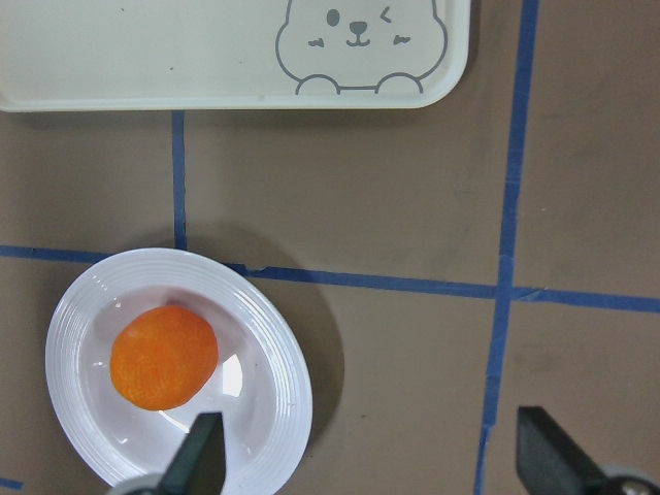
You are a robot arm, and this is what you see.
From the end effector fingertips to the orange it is 8.2 in.
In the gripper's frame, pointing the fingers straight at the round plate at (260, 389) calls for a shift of 2.7 in left and 3.1 in down.
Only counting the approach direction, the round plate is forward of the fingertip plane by 8.3 in.
